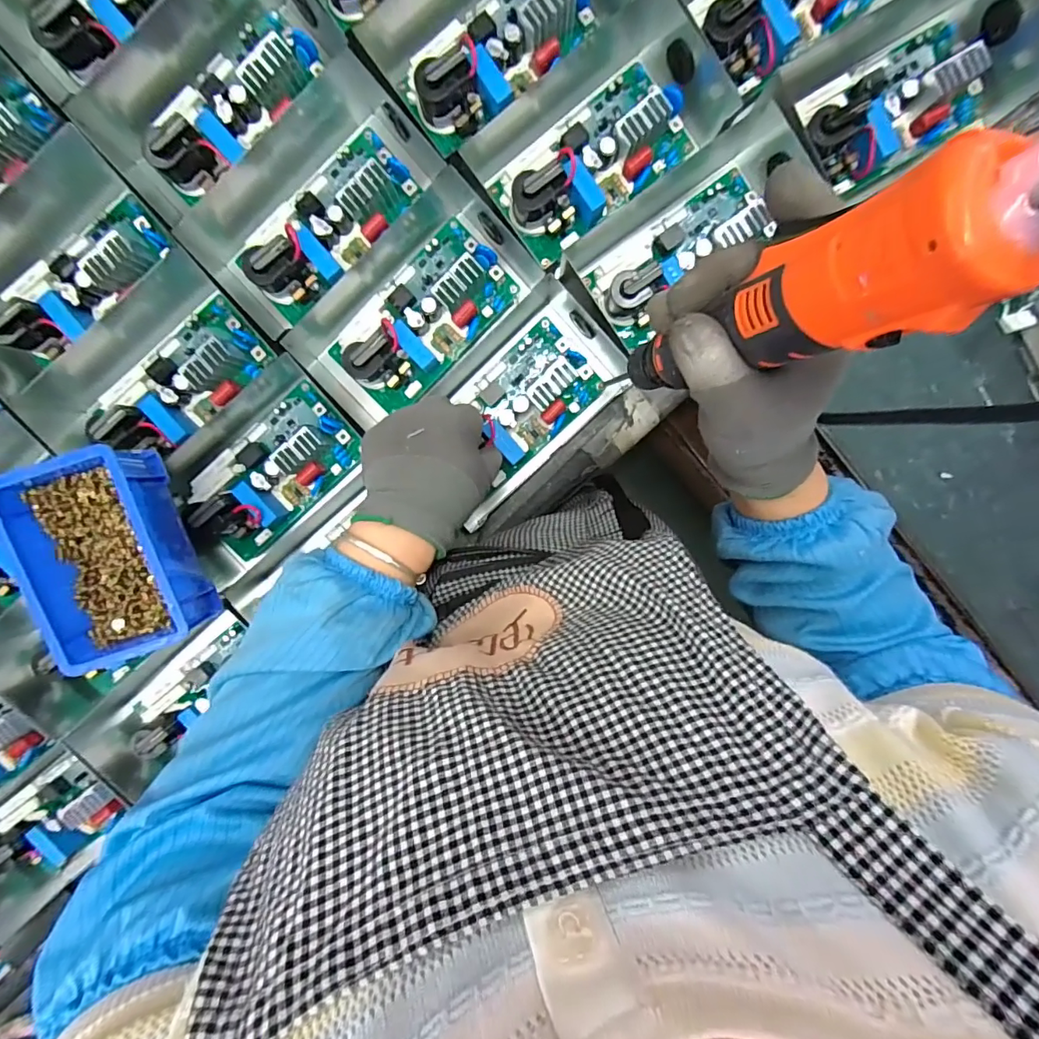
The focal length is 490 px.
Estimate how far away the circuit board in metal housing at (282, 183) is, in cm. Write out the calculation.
Edges: (396, 106), (223, 286)
Physical size ≈ 20.8 cm
Size in pixels = √((396 - 223)² + (286 - 106)²) = 250 px
Distance from the camera = focal length × physical size / size in pixels = 490 × 20.8 / 250 = 40.8 cm
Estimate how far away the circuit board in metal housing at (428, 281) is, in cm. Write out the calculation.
Edges: (499, 219), (330, 396)
Physical size ≈ 21.1 cm
Size in pixels = √((499 - 330)² + (396 - 219)²) = 245 px
Distance from the camera = focal length × physical size / size in pixels = 490 × 21.1 / 245 = 42.2 cm
